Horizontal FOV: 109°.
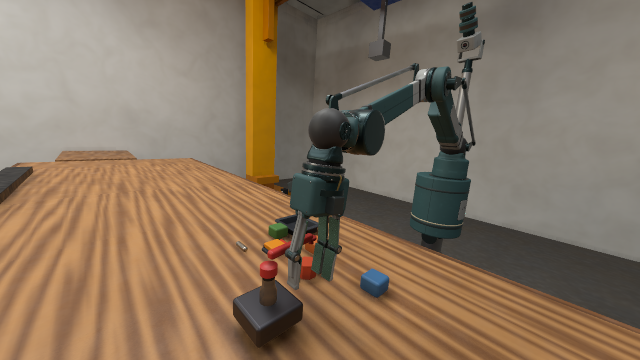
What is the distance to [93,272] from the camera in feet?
2.111

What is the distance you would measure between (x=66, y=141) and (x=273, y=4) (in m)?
3.560

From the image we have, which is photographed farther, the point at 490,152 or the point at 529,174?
the point at 490,152

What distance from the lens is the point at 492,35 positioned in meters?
3.380

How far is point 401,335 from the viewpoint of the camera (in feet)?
1.642

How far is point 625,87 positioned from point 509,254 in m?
2.273

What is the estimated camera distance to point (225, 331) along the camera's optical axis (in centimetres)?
48.3

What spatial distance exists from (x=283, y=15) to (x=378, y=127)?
19.358 ft

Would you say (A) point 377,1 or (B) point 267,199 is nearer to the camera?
(B) point 267,199

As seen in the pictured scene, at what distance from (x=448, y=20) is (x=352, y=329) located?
481.7 centimetres

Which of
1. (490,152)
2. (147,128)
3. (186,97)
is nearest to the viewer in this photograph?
(490,152)

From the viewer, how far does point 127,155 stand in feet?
10.357

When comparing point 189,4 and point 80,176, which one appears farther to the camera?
point 189,4

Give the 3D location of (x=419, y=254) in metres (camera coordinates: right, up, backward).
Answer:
(0.369, -0.276, -0.857)

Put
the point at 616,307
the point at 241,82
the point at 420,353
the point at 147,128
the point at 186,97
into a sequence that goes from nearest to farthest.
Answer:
the point at 420,353 < the point at 616,307 < the point at 147,128 < the point at 186,97 < the point at 241,82

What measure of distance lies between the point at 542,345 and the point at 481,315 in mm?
111

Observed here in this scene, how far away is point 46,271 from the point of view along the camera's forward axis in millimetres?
635

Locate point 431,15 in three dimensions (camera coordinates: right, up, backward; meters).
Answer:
(1.898, 2.799, -3.933)

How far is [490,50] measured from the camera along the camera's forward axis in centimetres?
341.2

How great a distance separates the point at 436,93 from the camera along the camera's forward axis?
835mm

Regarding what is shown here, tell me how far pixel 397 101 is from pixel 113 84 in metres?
4.474

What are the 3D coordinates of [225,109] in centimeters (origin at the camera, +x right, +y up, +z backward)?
(-189.9, 141.7, -464.4)

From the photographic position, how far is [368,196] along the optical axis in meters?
4.775
